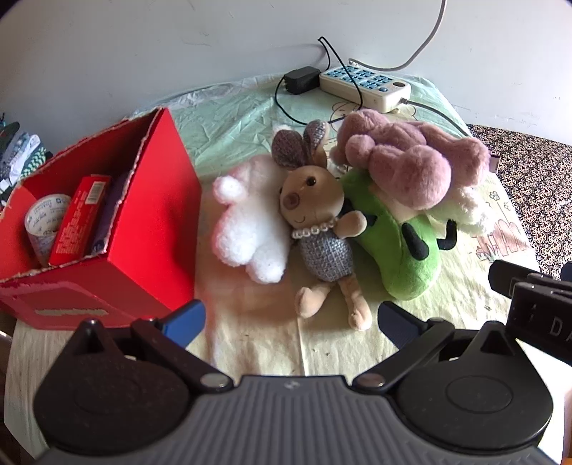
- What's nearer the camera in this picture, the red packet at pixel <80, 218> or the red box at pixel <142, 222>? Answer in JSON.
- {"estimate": "red box"}
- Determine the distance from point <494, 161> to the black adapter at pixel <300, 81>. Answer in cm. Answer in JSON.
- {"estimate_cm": 40}
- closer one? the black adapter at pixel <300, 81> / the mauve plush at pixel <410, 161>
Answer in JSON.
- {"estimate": "mauve plush"}
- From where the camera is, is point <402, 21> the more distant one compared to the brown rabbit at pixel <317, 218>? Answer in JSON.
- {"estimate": true}
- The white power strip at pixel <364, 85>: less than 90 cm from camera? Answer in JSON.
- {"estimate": true}
